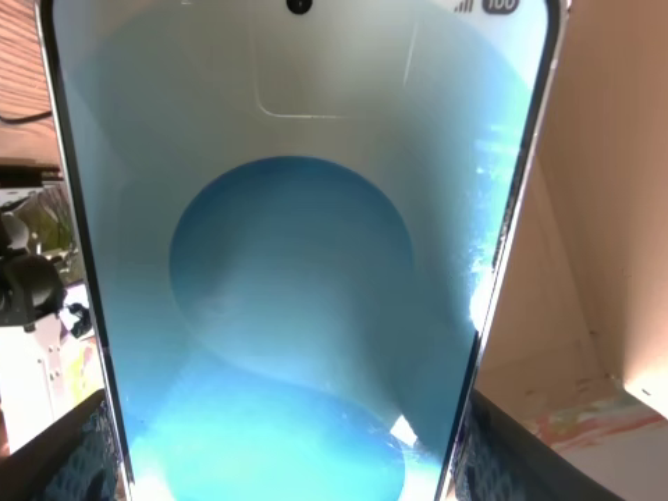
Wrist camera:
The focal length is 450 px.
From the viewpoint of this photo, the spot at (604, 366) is 39.5 inches away.
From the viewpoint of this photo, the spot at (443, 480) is 3.7 inches away.
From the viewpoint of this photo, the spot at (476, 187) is 2.8 inches away.
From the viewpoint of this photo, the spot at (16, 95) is 12.3 inches away.
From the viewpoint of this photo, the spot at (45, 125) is 15.6 inches away.
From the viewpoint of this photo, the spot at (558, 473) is 2.5 inches away.
